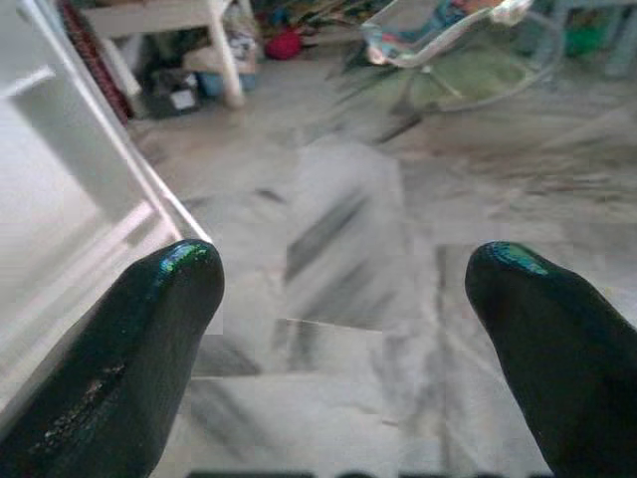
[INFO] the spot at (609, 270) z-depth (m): 0.89
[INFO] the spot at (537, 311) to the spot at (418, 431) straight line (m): 0.76
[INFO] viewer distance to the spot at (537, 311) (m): 0.08
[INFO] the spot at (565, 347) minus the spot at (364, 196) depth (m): -1.08
